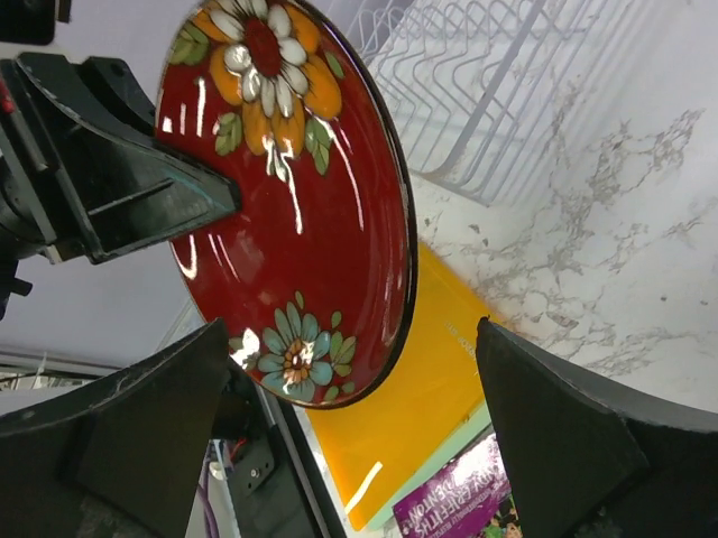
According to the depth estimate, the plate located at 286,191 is 6.6 in from the camera.
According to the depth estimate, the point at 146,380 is 3.7 in from the camera.
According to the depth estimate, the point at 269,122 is 6.4 in from the camera.
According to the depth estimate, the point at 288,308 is 7.3 in from the camera.
